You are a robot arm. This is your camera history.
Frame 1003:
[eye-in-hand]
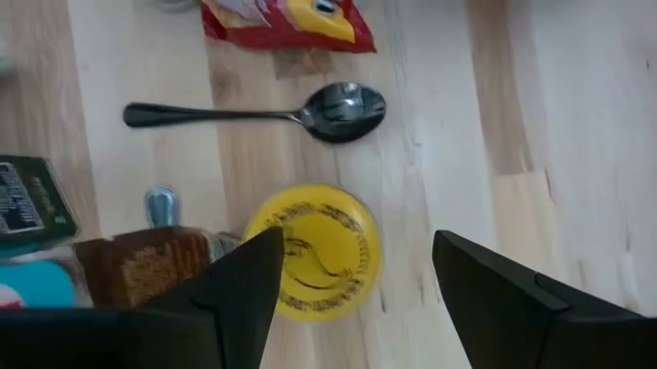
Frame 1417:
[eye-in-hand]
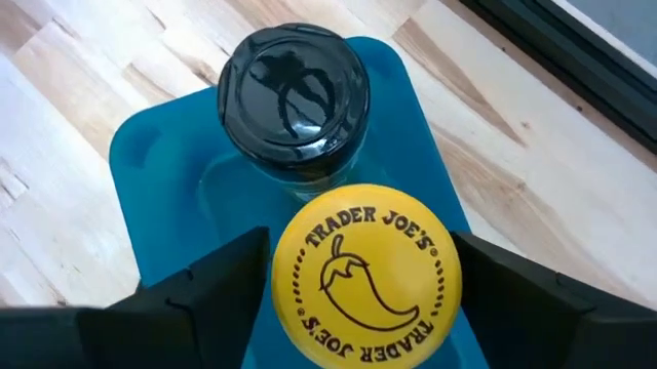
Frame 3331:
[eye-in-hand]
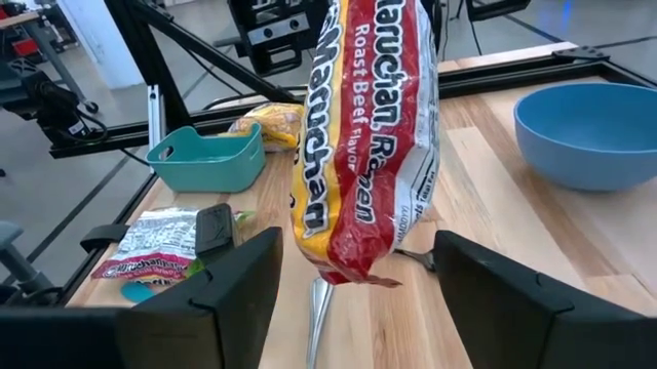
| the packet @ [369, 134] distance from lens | 9.5 centimeters |
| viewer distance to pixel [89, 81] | 378.5 centimeters |
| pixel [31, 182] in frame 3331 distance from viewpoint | 256.4 centimeters |
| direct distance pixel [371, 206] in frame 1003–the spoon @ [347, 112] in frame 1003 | 6.4 centimeters |
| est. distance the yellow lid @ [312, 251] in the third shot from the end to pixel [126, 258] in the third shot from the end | 6.8 centimeters |
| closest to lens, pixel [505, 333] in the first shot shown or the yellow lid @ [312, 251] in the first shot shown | pixel [505, 333] in the first shot shown |
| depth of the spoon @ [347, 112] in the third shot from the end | 20.2 centimeters |
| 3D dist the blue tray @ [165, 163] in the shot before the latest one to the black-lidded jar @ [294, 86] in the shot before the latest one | 10.0 centimeters |
